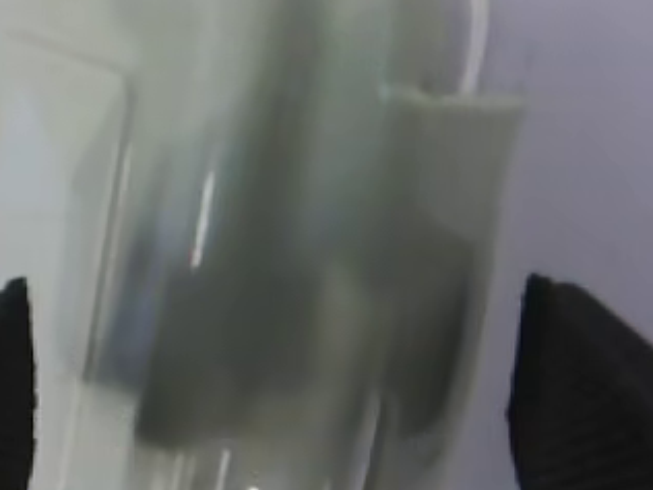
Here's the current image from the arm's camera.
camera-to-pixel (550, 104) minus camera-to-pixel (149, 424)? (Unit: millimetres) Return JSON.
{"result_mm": 33}
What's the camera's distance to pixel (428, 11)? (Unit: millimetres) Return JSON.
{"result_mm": 102}
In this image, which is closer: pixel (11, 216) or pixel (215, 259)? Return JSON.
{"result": "pixel (215, 259)"}
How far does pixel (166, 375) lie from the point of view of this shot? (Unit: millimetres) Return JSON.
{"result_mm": 117}
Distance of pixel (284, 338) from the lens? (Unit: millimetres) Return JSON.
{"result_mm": 110}
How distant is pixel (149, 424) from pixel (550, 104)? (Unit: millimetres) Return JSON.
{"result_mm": 76}
